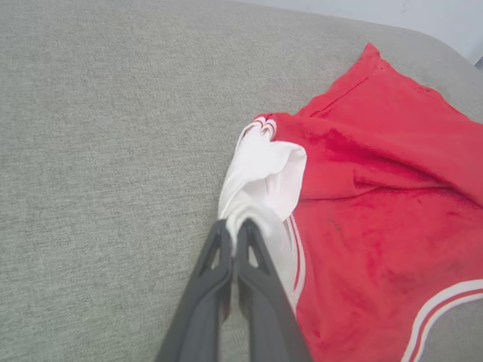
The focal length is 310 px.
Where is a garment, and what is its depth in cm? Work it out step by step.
Location: (425, 220)
Edges: (329, 89), (468, 301)
Apparent size = √((468 − 329)² + (301 − 89)²) = 254 px
Actual size ≈ 22.4 cm
Depth = focal length × actual size ÷ apparent size = 310 × 22.4 ÷ 254 = 27.3 cm
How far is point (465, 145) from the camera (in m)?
0.305
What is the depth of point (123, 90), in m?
0.237
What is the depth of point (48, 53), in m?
0.239
